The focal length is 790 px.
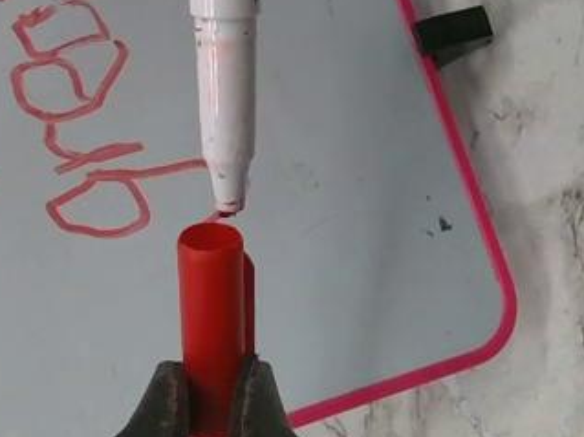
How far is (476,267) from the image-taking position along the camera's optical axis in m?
0.299

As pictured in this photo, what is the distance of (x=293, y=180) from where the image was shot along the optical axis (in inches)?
11.24

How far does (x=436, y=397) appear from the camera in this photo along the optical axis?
1.130 feet

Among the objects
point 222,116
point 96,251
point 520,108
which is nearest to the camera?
point 222,116

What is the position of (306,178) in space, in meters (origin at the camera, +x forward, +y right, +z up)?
(0.288, 0.005, 0.014)

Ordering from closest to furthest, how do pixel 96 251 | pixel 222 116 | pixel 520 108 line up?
pixel 222 116 < pixel 96 251 < pixel 520 108

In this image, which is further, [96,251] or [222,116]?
[96,251]

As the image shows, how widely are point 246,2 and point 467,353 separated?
8.21 inches

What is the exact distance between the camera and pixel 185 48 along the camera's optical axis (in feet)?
0.942

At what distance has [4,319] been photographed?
9.52 inches

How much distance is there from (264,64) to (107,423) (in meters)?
0.140

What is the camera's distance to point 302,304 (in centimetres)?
27.3

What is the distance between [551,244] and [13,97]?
210mm

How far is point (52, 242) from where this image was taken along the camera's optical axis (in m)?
0.253

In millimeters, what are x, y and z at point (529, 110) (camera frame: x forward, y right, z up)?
(324, 94, 42)

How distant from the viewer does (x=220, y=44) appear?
10.9 centimetres

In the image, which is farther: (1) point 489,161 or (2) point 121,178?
(1) point 489,161

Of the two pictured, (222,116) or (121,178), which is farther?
(121,178)

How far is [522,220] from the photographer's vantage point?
32.6 centimetres

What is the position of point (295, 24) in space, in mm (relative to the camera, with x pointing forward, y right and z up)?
(304, 1, 72)

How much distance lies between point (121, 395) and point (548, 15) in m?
0.218

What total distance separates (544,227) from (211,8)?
243mm

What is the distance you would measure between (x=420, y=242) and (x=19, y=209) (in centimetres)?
14.2
